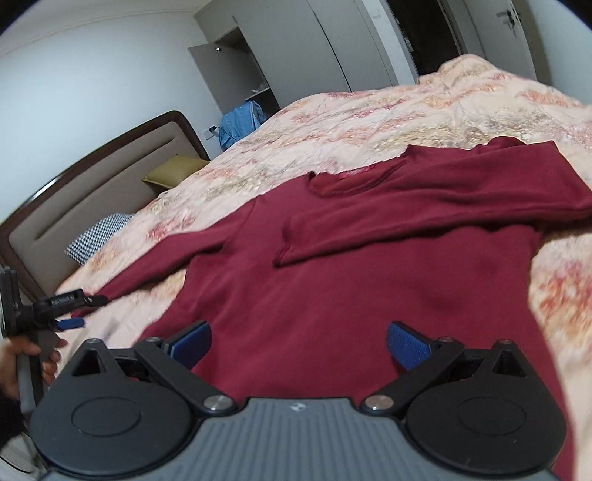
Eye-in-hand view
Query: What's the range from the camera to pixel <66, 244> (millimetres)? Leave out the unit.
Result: 1190
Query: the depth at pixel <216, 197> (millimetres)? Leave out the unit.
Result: 622
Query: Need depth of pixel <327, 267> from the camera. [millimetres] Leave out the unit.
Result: 229
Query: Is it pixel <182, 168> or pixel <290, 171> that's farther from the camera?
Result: pixel <182, 168>
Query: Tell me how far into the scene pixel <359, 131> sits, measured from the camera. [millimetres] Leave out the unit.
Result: 616
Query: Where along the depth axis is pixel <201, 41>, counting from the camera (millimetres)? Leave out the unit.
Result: 2348
